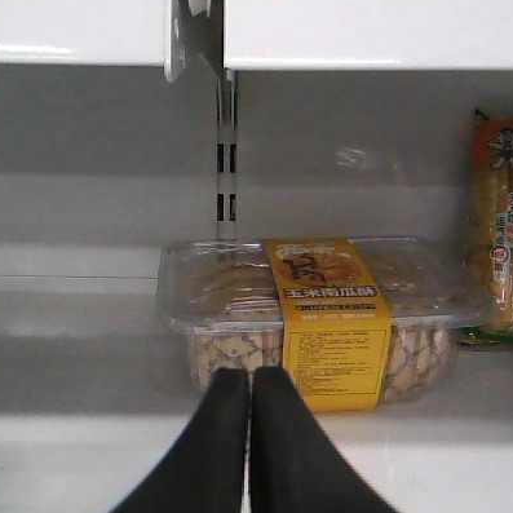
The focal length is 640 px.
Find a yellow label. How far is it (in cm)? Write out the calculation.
Position in the image: (336, 310)
Opposite edges: (284, 329), (389, 313)
Span in the image = sqrt((389 - 284)^2 + (329 - 313)^2) = 106 px
Real span: about 7.2 cm
Depth = focal length * real span / span in the image = 640 * 7.2 / 106 = 43.5 cm
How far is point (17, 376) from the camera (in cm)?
52.6
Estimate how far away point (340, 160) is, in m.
0.602
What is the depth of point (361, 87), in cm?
57.4
